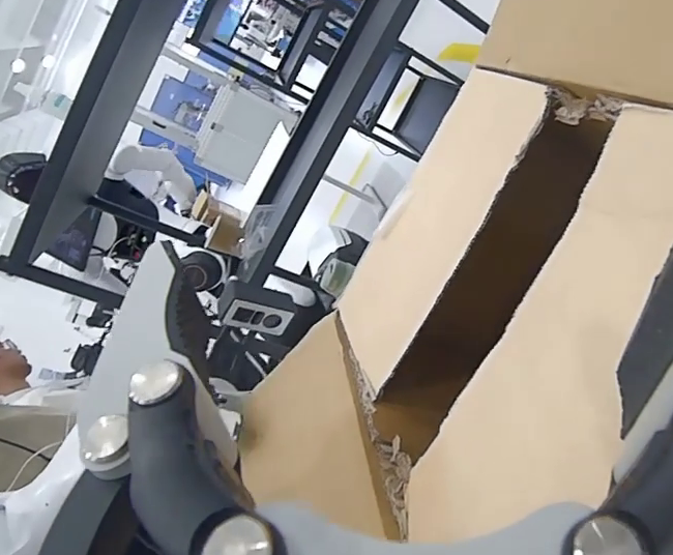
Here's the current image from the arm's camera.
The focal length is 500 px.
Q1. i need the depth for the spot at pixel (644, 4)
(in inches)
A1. 7.4 inches.

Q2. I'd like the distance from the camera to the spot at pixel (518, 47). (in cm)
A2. 29.0 centimeters.

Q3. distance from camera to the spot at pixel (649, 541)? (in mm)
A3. 59 millimeters.

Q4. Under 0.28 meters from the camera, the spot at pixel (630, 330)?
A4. Yes.

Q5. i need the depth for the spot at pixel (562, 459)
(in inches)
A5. 7.1 inches.

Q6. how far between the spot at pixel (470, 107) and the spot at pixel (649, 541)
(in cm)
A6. 31.2 centimeters.

